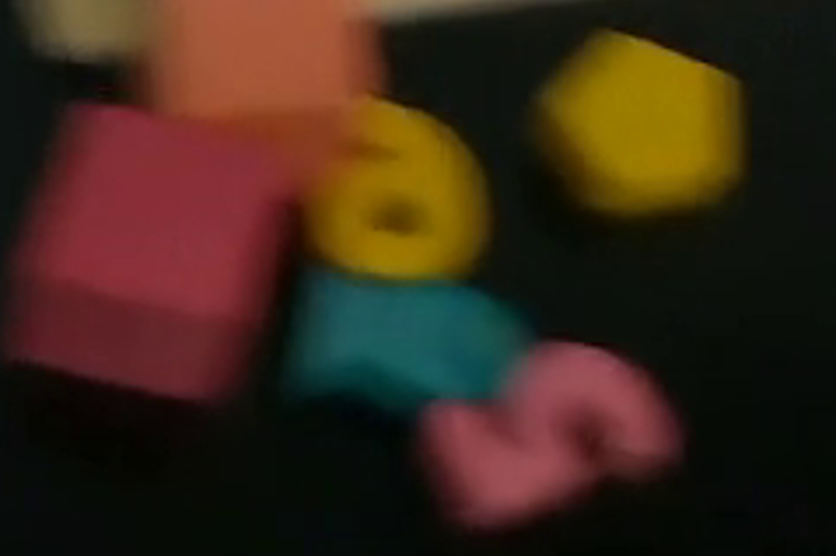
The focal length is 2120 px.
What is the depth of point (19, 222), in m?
0.410
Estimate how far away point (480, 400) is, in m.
0.408
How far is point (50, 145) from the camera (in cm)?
42.0
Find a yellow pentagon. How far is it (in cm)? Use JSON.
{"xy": [634, 120], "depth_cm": 44.4}
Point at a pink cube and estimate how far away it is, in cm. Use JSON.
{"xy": [145, 264], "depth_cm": 38.7}
